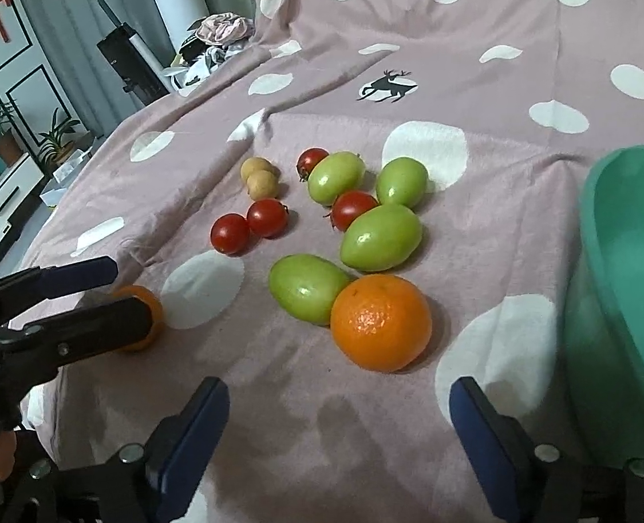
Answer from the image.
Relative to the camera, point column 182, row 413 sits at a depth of 0.085 m.
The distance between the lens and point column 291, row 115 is 0.321 m.
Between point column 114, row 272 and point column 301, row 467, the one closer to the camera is point column 301, row 467.
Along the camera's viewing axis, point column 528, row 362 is 0.122 m out.
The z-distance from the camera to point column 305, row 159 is 0.277 m.
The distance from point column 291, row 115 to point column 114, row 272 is 0.216 m.
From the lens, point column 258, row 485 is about 0.130 m away.
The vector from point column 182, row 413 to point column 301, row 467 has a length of 0.081 m.
